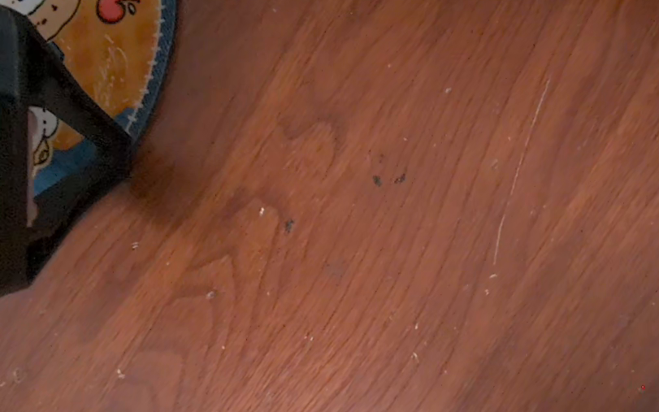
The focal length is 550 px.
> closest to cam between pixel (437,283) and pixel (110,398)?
pixel (437,283)
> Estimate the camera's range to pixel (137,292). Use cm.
approx. 21.1 centimeters
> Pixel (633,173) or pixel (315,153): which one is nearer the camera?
pixel (633,173)
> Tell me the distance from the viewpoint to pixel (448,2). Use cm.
approx. 19.5 centimeters
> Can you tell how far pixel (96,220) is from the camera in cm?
approx. 22.8 centimeters
